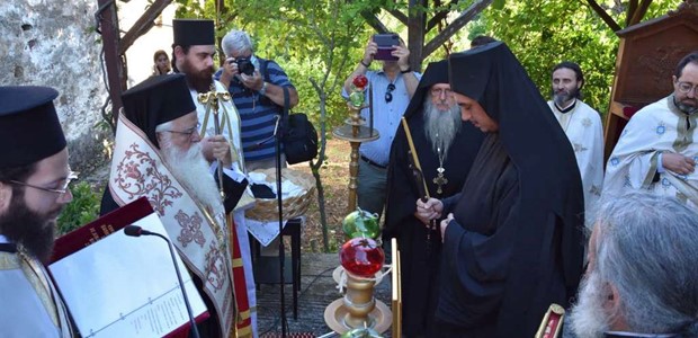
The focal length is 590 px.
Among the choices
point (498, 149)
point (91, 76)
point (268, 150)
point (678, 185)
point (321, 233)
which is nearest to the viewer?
point (498, 149)

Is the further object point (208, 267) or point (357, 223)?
point (208, 267)

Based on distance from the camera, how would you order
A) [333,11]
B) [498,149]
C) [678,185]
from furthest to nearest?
[333,11], [678,185], [498,149]

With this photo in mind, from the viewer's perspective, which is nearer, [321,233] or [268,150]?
[268,150]

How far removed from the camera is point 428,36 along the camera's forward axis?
27.5 ft

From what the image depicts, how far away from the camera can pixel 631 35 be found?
5160mm

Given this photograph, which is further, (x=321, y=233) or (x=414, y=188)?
(x=321, y=233)

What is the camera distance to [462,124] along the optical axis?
3.96 meters

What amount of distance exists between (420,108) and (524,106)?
1.53 metres

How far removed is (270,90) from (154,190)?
2.00 meters

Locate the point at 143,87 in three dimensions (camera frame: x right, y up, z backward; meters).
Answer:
(-0.95, 0.38, -2.71)

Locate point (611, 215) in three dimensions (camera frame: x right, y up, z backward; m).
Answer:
(0.70, -0.13, -1.58)

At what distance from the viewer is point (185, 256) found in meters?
2.75

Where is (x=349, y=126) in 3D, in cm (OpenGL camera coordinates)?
(0, 28, -396)

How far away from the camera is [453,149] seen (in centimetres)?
394

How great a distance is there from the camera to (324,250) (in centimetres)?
641

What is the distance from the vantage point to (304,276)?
17.1 ft

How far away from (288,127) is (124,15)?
18.7ft

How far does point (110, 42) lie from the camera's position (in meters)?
4.23

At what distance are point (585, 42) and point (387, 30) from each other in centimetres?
419

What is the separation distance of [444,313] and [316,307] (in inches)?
82.3

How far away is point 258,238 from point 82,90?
5.96 m

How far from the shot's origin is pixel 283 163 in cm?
454
